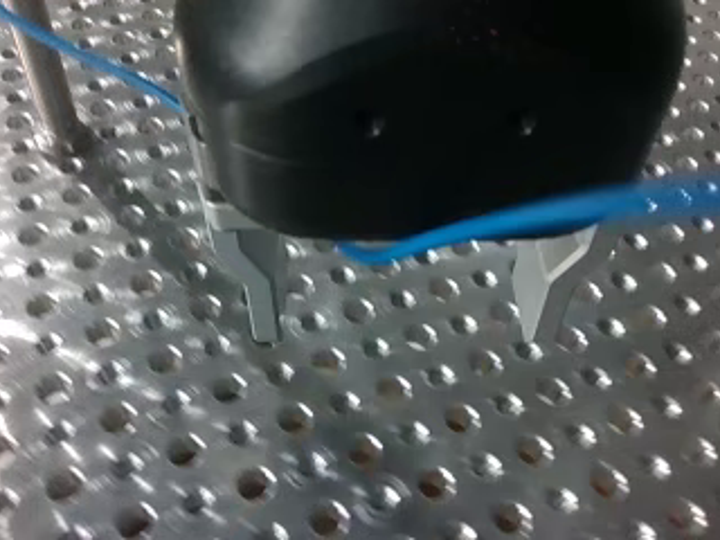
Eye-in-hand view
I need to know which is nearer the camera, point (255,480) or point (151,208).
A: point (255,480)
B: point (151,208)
A
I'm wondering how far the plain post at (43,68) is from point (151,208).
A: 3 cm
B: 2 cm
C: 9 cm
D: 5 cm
D
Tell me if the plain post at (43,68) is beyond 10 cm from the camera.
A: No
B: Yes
B
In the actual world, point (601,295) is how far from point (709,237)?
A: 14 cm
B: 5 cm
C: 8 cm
B
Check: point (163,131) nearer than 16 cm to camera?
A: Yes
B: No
B
